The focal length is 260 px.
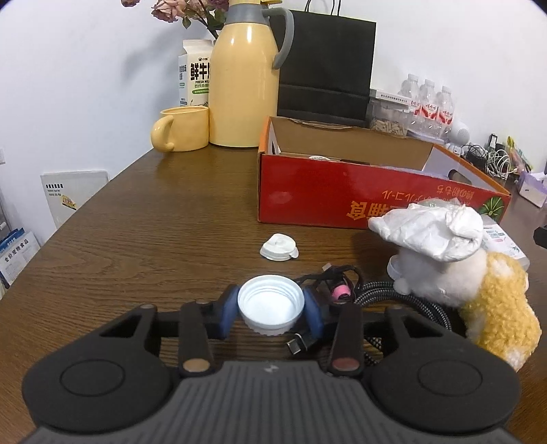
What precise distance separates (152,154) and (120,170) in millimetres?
460

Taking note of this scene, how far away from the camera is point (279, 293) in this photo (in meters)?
0.136

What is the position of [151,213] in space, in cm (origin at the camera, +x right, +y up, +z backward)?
(-13.2, 1.6, -25.7)

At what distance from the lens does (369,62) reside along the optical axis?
18.58 inches

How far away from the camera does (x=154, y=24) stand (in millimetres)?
505

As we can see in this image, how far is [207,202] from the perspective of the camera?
28.5 cm

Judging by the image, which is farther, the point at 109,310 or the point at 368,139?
the point at 368,139

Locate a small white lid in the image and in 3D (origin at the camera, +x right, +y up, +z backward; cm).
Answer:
(279, 248), at (0.6, -1.6, -20.6)

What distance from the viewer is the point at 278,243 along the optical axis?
0.689 ft

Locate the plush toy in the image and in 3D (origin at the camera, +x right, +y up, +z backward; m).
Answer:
(472, 282), at (0.131, -0.035, -0.126)

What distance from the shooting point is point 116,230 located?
0.228m

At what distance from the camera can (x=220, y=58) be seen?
380 mm

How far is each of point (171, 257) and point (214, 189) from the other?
13.4 cm

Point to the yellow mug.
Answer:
(182,128)

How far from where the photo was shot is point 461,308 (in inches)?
5.40

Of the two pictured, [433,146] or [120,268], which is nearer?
[120,268]

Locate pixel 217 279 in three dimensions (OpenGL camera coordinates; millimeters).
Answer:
(-41, -38, -186)

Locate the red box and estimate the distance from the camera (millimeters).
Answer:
[341,195], 228 millimeters

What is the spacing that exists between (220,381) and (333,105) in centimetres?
61.2

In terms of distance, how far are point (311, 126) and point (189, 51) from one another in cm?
32.0

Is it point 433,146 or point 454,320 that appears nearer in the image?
point 454,320
